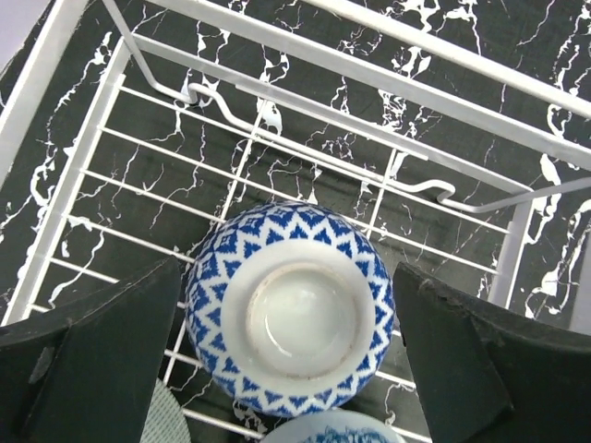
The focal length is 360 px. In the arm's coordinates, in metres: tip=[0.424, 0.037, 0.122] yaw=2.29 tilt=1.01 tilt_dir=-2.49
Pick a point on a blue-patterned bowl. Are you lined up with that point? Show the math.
Blue-patterned bowl: at (290, 309)
Spot straight below the gripper: (283, 269)
Offset right in the image ≈ 0.003 m
Offset up in the image ≈ -0.017 m
Image right, in the arm's axes = (cos(yaw), sin(yaw)) = (cos(2.29), sin(2.29)) = (-0.659, 0.752)
Image up, in the arm's axes = (-sin(yaw), cos(yaw)) = (-0.752, -0.659)
Move = offset right * image right + offset up * image up = 0.003 * (-0.659, 0.752) + (-0.017) * (-0.752, -0.659) = (0.011, 0.013) m
Target = tip + move = (0.424, 0.037) + (0.011, 0.013) = (0.435, 0.050) m
Distance to move = sqrt(0.011^2 + 0.013^2) = 0.017 m
Lined up (within 0.02 m)? 0.017 < 0.02, so yes
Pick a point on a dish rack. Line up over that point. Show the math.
Dish rack: at (134, 45)
Spot straight below the gripper: (283, 269)
Offset right in the image ≈ -0.084 m
Offset up in the image ≈ 0.128 m
Image right, in the arm's axes = (cos(yaw), sin(yaw)) = (cos(2.29), sin(2.29)) = (-0.659, 0.752)
Image up, in the arm's axes = (-sin(yaw), cos(yaw)) = (-0.752, -0.659)
Move = offset right * image right + offset up * image up = -0.084 * (-0.659, 0.752) + 0.128 * (-0.752, -0.659) = (-0.041, -0.148) m
Target = tip + move = (0.424, 0.037) + (-0.041, -0.148) = (0.383, -0.111) m
Distance to move = sqrt((-0.041)^2 + (-0.148)^2) = 0.154 m
Lined up before the move (within 0.02 m)? 0.154 >= 0.02, so no
